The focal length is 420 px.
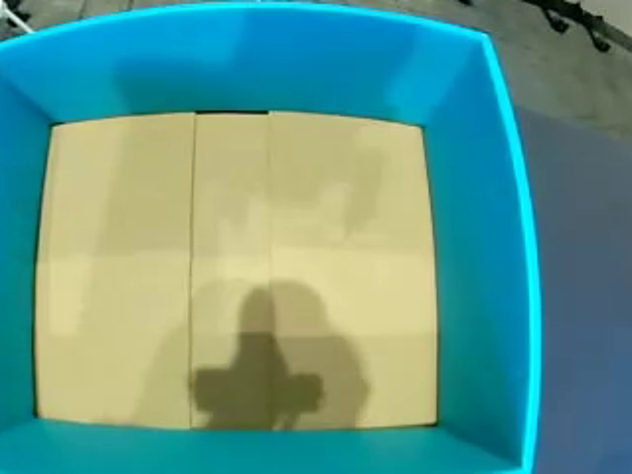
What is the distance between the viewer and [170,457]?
22.7cm

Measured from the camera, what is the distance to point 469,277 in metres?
0.304

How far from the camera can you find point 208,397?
0.308 meters

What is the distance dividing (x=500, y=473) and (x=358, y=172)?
0.867 feet

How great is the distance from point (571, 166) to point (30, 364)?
1.963 feet

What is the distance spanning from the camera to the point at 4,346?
24.9 centimetres

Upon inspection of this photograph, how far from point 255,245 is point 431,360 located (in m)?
0.179

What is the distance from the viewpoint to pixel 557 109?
53.45 inches

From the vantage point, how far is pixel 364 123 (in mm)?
383

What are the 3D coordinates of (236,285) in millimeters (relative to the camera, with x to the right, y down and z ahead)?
(-65, 39, 333)

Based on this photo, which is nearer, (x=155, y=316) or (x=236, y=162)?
(x=155, y=316)

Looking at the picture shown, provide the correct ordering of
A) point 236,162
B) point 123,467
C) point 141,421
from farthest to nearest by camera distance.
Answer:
point 236,162
point 141,421
point 123,467

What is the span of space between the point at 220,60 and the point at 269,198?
12.4cm

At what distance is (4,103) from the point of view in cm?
25.6

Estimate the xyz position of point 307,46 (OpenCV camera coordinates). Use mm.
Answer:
(-2, -141, 284)

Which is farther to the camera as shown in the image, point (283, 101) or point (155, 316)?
point (283, 101)

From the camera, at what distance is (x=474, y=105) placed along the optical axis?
28.7 centimetres

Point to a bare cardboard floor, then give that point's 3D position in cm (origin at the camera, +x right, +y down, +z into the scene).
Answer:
(243, 275), at (-5.8, 3.1, 33.6)
